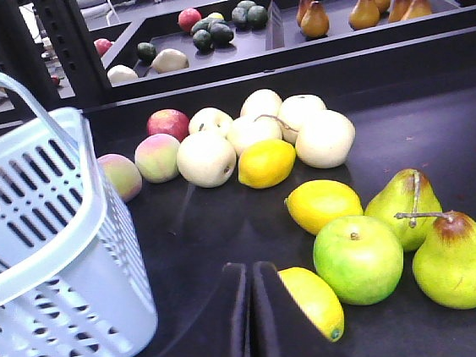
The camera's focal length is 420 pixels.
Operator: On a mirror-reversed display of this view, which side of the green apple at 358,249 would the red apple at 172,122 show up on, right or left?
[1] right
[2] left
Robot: [1] right
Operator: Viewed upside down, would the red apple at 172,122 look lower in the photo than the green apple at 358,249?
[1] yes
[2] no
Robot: [1] yes
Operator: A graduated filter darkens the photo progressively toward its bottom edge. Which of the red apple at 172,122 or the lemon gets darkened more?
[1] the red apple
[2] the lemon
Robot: [2] the lemon
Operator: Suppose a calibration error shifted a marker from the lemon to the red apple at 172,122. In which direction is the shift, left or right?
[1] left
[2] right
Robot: [1] left
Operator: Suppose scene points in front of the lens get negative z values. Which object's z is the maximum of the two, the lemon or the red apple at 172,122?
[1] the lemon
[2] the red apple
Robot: [1] the lemon
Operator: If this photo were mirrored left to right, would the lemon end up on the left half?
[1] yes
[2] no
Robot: [1] yes
